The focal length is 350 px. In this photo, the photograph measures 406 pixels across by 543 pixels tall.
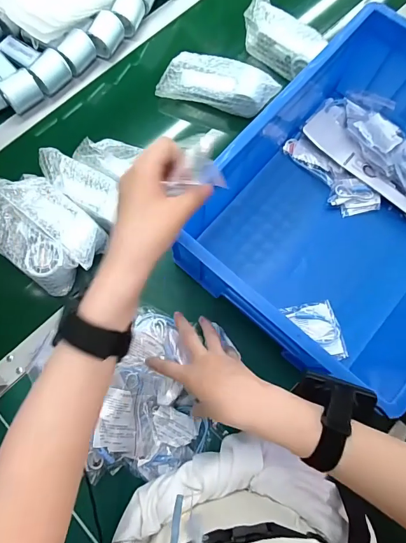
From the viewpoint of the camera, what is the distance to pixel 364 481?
0.332m

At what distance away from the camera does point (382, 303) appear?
0.581 meters

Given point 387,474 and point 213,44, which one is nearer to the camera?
point 387,474

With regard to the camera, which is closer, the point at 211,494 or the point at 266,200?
the point at 211,494

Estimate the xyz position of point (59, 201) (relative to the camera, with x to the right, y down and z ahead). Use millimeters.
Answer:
(-226, -110, 547)

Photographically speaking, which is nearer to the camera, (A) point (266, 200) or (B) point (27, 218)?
(B) point (27, 218)

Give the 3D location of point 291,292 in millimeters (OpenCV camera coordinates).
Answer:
(142, 33, 573)

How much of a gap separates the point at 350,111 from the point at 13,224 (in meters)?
0.603

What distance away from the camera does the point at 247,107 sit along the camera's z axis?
626 mm

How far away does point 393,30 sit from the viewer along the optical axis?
0.527 meters

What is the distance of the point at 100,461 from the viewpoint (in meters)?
0.493

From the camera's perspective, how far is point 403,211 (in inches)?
23.35

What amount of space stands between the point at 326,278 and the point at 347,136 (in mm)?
243

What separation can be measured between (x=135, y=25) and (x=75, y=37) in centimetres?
12.0

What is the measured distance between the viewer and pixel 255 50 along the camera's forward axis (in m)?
0.680

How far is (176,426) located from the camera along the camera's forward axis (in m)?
0.496

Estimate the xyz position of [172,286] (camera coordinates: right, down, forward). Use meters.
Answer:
(-0.050, 0.025, 0.581)

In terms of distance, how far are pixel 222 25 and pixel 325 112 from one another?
23.74 inches

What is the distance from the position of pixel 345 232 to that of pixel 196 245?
0.991ft

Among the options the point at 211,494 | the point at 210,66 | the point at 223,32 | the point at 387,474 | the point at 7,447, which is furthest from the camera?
the point at 223,32

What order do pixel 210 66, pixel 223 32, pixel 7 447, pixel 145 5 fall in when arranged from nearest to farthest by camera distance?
1. pixel 7 447
2. pixel 210 66
3. pixel 145 5
4. pixel 223 32

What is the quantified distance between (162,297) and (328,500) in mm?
343

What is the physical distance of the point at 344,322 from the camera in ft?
1.864
